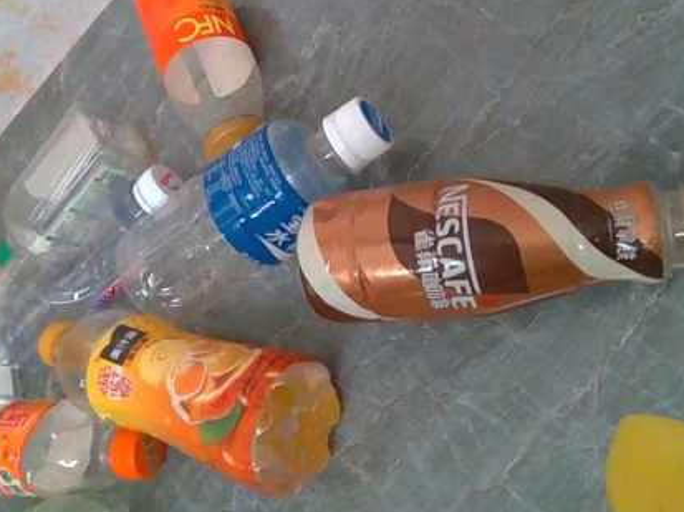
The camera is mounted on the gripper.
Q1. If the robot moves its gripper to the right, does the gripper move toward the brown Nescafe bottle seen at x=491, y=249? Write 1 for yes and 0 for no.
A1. 1

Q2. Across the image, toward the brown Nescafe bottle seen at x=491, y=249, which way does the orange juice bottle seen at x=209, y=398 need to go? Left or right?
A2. Right

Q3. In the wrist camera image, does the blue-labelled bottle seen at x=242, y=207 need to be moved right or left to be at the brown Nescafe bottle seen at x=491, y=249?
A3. Right

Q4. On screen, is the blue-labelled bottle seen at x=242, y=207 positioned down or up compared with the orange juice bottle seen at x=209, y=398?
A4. Up

